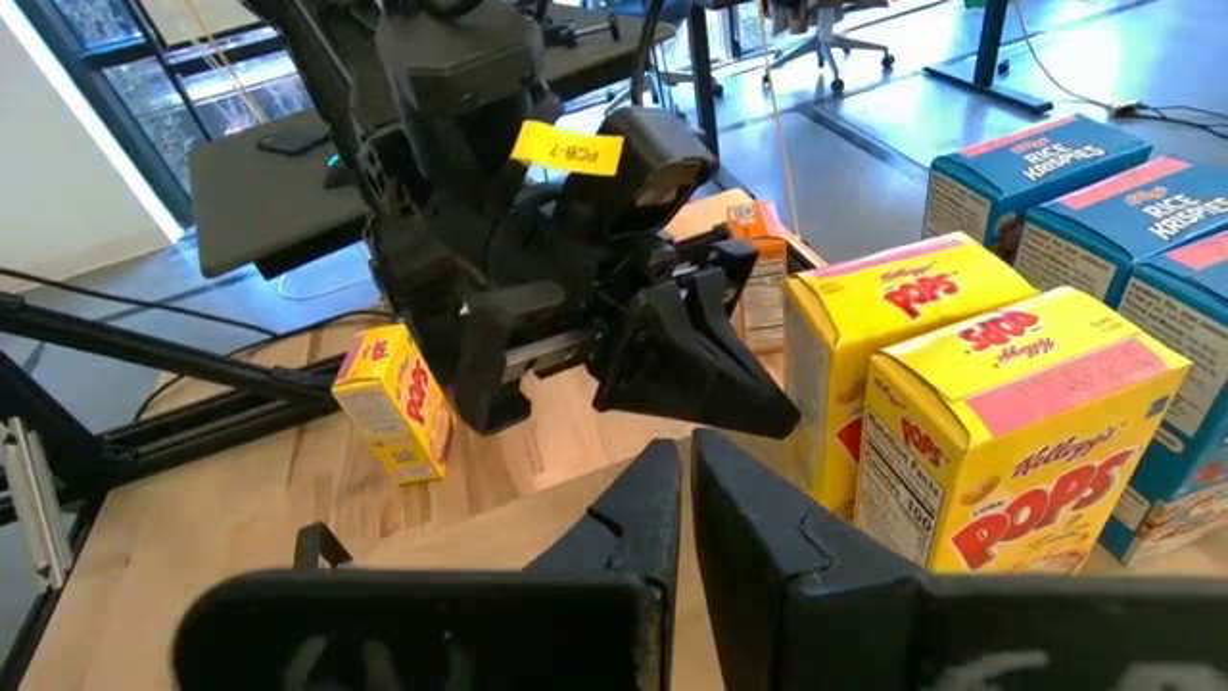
**Question:** If the goal is to get the yellow cereal box at pixel (x=386, y=390) farther from the photo's vertical midline, should I tap its left or right side?
**Answer:** right

**Question:** For a narrow frame that holds only half the photo, left or right, which half should go in so the blue box at pixel (x=1017, y=171) is excluded?
**Answer:** left

**Question:** Would someone who claims the yellow cereal box at pixel (x=386, y=390) lies left of the image centre be mistaken?
**Answer:** no

